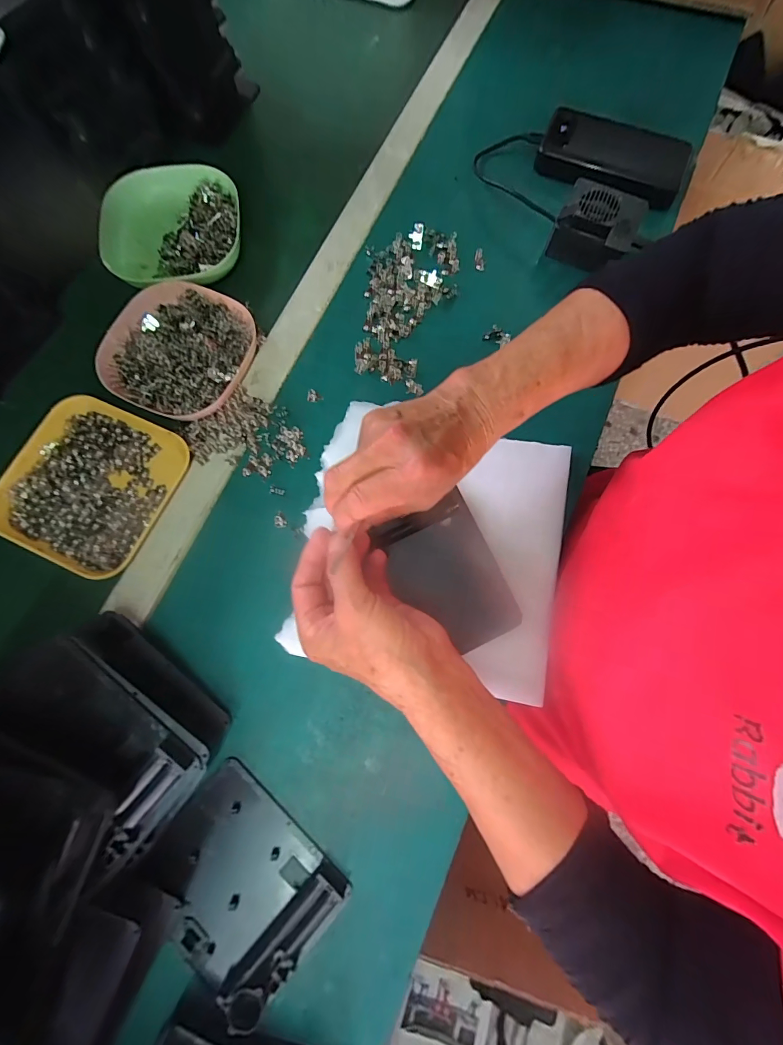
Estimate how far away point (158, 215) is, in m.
0.418
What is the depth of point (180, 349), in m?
0.378
